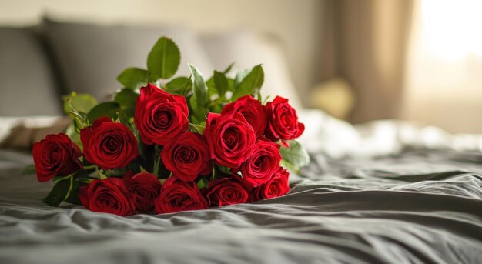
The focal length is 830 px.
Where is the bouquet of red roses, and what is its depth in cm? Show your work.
Position in the image: (173, 143)
Edge pixels: (35, 157), (302, 127)
Size in pixels = sqrt((302 - 35)**2 + (157 - 127)**2) = 269 px
Actual size ~ 29.5 cm
Depth = focal length * actual size / size in pixels = 830 * 29.5 / 269 = 91.0 cm
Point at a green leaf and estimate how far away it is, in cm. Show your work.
Position in the image: (163, 59)
Edge pixels: (156, 79), (169, 38)
Size in pixels = sqrt((169 - 156)**2 + (79 - 38)**2) = 43 px
Actual size ~ 5.1 cm
Depth = focal length * actual size / size in pixels = 830 * 5.1 / 43 = 98.4 cm
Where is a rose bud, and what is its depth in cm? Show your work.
Position in the image: (160, 115)
Edge pixels: (151, 84), (167, 142)
Size in pixels = sqrt((167 - 151)**2 + (142 - 84)**2) = 60 px
Actual size ~ 6.5 cm
Depth = focal length * actual size / size in pixels = 830 * 6.5 / 60 = 89.9 cm
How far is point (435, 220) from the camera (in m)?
0.81
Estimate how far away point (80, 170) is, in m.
0.93
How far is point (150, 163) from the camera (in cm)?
93.9
